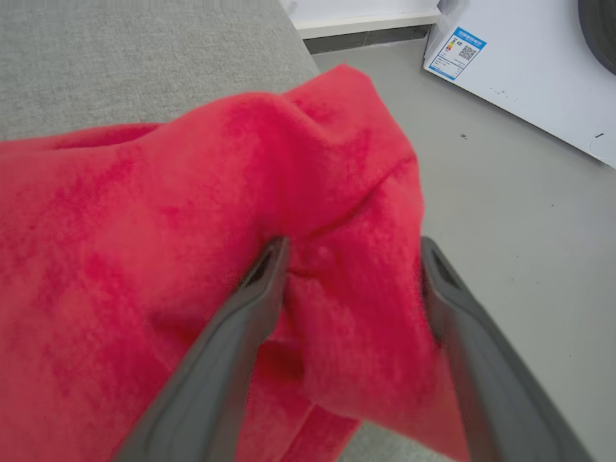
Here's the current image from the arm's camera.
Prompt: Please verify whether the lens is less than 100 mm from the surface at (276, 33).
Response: No.

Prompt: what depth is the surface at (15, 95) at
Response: 5.3 in.

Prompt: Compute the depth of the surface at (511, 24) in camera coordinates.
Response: 19.2 in.

